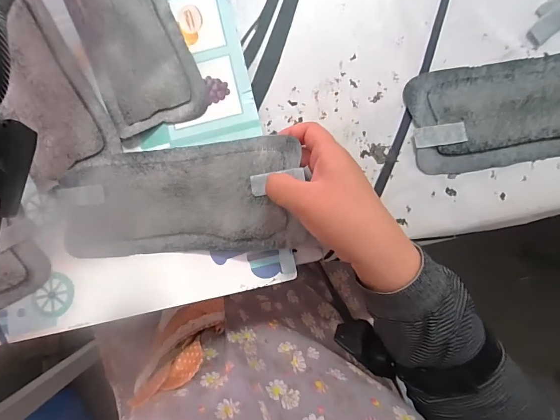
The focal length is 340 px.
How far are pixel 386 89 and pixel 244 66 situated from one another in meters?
0.142

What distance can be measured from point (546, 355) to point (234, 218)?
1380mm

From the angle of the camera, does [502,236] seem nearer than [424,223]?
No

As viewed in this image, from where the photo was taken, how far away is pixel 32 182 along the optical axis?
1.049 feet

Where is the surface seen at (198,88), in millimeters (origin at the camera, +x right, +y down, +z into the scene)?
(-81, -120, 332)

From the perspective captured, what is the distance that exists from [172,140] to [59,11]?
180mm

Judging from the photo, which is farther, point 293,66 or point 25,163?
point 293,66

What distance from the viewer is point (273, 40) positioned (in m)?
0.345

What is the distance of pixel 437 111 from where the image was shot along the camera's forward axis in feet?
1.136

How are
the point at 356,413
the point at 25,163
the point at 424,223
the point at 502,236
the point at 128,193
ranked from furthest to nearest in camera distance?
the point at 502,236, the point at 424,223, the point at 128,193, the point at 356,413, the point at 25,163

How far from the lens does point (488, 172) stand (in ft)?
1.149

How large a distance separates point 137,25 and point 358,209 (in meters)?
0.278

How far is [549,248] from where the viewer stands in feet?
3.775

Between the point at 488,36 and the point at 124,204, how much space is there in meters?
0.390

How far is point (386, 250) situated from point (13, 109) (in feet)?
1.211

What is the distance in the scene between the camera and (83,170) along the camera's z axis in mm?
311

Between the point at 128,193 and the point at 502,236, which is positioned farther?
the point at 502,236

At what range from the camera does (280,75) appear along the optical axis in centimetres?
34.3

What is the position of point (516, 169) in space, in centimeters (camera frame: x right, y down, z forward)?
(22.6, -3.9, 35.2)

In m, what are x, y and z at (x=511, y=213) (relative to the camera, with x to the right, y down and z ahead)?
(0.220, 0.003, 0.351)

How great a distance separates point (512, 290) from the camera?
1.303 metres

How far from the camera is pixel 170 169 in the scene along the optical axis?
0.309 metres

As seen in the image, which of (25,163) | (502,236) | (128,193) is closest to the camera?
(25,163)
